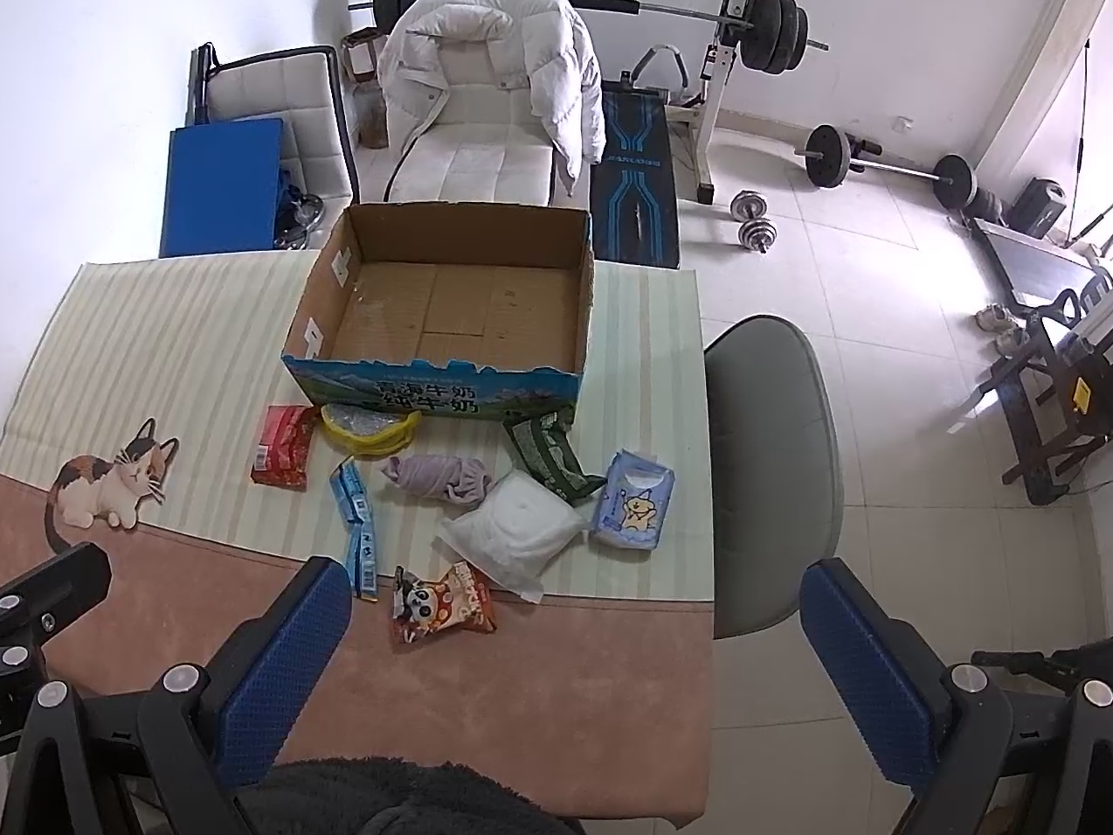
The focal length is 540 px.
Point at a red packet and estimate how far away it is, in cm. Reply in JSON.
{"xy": [283, 445], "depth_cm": 55.2}
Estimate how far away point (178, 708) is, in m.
0.060
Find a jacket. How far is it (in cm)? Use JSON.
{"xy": [561, 73], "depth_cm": 120.6}
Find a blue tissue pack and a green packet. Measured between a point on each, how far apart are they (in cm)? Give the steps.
Blue tissue pack: at (637, 502), depth: about 55.7 cm
Green packet: at (549, 458), depth: about 55.2 cm
Offset in the image plane: about 10.2 cm
Depth offset = 55.7 - 55.2 = 0.5 cm
Distance = sqrt(offset in the image plane^2 + depth offset^2) = sqrt(10.2^2 + 0.5^2) = 10.2 cm
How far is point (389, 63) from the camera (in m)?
1.195
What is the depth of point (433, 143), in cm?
133.1
